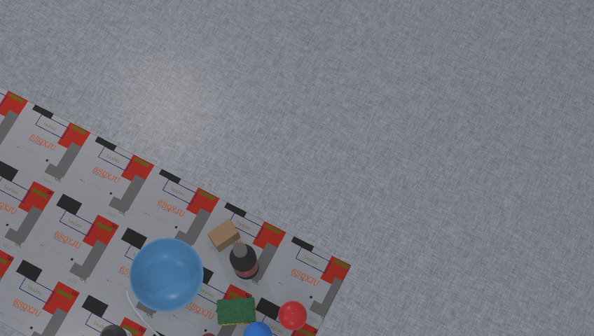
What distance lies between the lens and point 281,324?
2109mm

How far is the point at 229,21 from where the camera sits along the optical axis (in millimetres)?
3391

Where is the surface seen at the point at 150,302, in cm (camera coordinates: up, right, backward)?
(-31.3, -34.3, -213.0)

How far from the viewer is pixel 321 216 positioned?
3187 millimetres

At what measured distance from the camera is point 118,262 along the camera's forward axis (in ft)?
7.192

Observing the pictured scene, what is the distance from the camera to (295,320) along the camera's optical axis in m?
2.091

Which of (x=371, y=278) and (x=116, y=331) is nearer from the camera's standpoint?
(x=116, y=331)

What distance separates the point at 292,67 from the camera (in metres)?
3.339

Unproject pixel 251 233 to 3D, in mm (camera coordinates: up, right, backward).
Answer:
(-158, -111, -2208)

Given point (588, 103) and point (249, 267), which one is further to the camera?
point (588, 103)

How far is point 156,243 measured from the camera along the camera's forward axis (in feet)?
7.047

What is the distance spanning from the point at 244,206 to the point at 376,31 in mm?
821

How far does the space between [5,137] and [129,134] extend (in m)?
1.005

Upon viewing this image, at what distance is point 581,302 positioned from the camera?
3.097m

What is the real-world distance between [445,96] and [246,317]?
1.482m

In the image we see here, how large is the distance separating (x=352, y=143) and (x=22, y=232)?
4.515 ft

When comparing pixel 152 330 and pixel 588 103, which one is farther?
pixel 588 103
